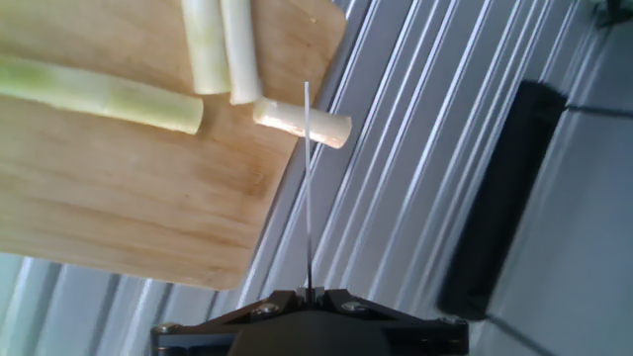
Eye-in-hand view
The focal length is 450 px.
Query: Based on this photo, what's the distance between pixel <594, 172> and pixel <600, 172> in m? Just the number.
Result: 0.008
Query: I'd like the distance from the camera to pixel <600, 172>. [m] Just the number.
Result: 0.571
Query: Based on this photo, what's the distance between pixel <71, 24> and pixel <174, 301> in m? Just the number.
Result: 0.208
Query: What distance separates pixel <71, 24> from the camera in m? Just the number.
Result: 0.259
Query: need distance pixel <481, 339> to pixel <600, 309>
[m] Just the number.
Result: 0.181
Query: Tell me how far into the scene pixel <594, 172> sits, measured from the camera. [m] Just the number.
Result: 0.570
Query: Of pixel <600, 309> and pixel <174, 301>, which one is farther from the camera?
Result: pixel <600, 309>
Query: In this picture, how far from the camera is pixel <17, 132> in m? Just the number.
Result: 0.261
